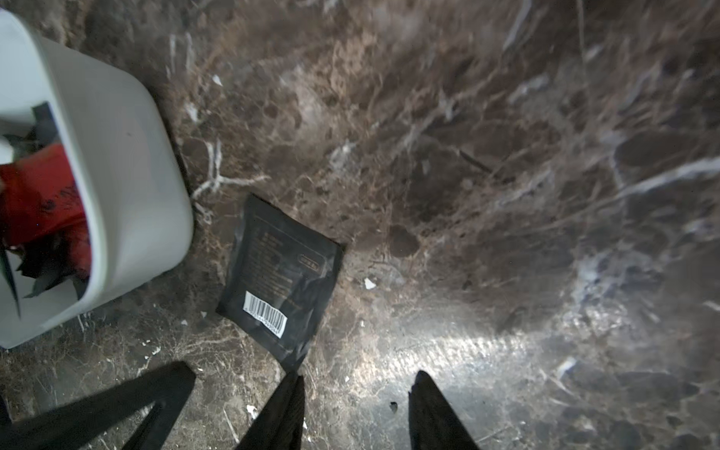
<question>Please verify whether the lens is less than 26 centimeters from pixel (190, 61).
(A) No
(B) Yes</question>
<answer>(B)</answer>
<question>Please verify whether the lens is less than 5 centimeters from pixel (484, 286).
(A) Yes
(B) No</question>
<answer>(B)</answer>
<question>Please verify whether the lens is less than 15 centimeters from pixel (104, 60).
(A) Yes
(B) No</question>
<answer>(B)</answer>
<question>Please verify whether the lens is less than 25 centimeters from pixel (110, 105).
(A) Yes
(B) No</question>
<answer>(A)</answer>
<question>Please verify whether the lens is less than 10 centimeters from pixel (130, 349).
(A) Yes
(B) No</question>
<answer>(B)</answer>
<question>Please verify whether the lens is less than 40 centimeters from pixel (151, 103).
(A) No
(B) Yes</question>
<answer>(B)</answer>
